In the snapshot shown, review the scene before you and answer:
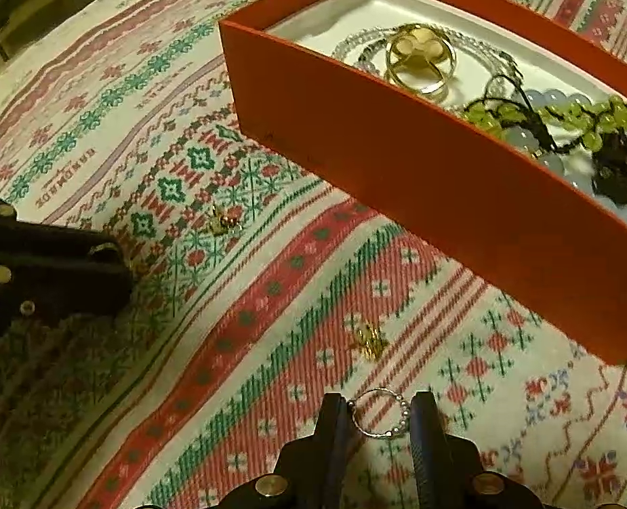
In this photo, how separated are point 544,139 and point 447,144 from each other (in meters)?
0.03

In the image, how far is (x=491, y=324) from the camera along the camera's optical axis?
0.13 m

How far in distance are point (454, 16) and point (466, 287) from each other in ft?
0.39

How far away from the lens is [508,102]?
0.11 metres

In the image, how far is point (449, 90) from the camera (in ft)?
0.45

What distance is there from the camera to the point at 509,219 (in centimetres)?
10.8

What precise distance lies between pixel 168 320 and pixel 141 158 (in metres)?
0.08

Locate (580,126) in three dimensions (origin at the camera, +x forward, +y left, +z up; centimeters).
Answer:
(10.4, -7.8, 4.1)

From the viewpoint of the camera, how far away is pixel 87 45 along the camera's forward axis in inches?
10.97

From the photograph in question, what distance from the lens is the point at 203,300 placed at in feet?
0.46

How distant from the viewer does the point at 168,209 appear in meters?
0.16

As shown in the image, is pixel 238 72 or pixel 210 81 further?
pixel 210 81

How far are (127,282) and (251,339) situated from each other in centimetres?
4.7

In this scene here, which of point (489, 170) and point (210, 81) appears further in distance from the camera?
point (210, 81)

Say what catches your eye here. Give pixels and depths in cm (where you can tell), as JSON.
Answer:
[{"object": "red jewelry box", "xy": [447, 202], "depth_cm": 12.2}, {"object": "small silver beaded ring", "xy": [379, 414]}]

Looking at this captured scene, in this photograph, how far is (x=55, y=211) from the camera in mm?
173

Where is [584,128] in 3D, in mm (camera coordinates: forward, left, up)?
(103, -79, 41)

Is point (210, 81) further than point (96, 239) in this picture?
Yes
